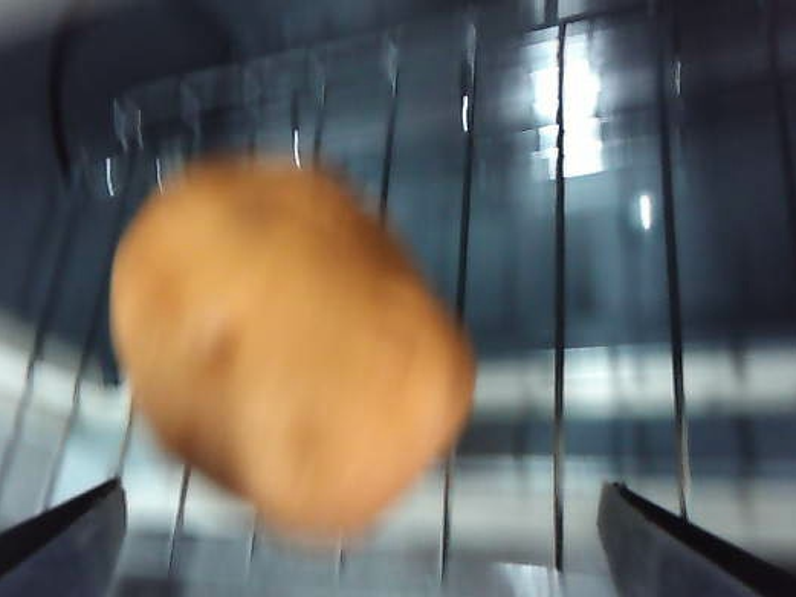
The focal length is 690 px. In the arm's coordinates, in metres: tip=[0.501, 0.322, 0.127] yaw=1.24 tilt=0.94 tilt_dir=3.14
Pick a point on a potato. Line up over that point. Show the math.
Potato: pixel (289, 344)
Going straight down, the gripper lands at: (375, 497)
Offset right in the image ≈ 0.004 m
Offset up in the image ≈ 0.010 m
Image right, in the arm's axes = (cos(yaw), sin(yaw)) = (cos(1.24), sin(1.24)) = (0.325, 0.946)
Image up, in the arm's axes = (-sin(yaw), cos(yaw)) = (-0.946, 0.325)
Move = offset right × image right + offset up × image up = 0.004 × (0.325, 0.946) + 0.010 × (-0.946, 0.325) = (-0.008, 0.007) m
Goal = tip + move = (0.501, 0.322) + (-0.008, 0.007) = (0.493, 0.329) m
Distance to move = √((-0.008)² + 0.007²) = 0.011 m
Lined up already (within 0.02 m)? 0.011 < 0.02, so yes
